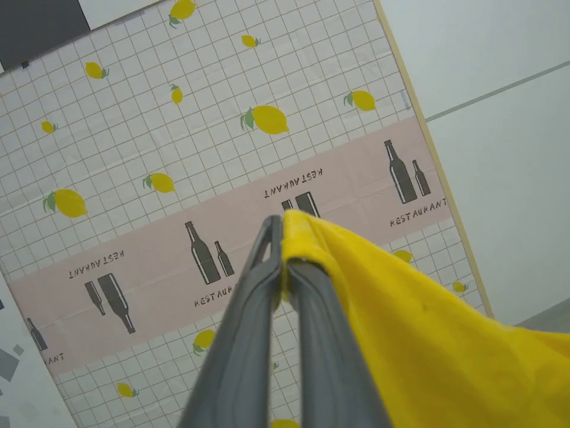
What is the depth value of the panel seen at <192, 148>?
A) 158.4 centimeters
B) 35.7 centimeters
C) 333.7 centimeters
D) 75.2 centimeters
D
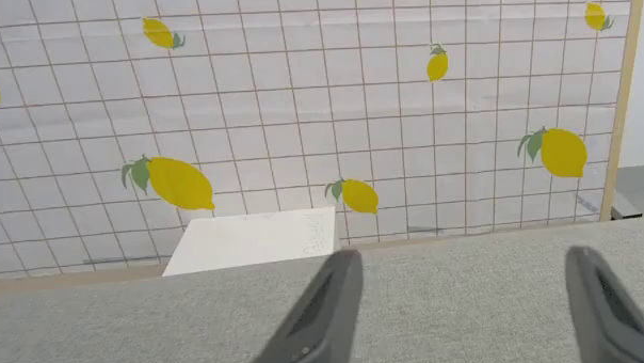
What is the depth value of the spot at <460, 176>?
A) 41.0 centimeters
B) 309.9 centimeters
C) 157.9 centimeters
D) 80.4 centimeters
D
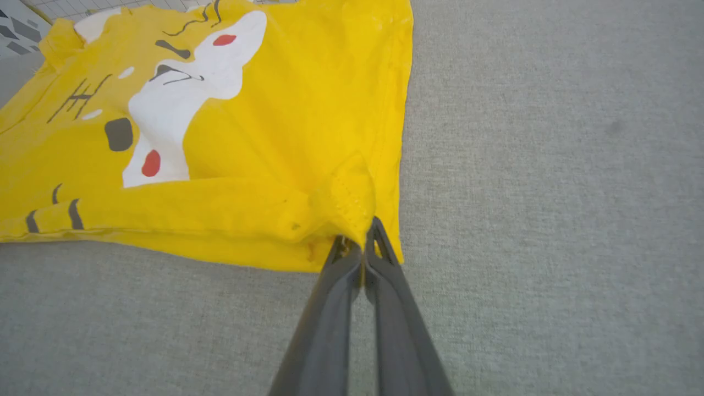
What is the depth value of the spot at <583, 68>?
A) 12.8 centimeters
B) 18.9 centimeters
B
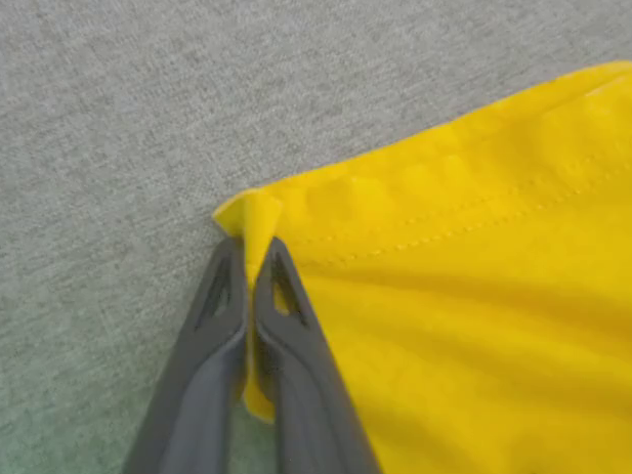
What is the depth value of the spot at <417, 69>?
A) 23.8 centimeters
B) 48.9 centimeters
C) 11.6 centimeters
C
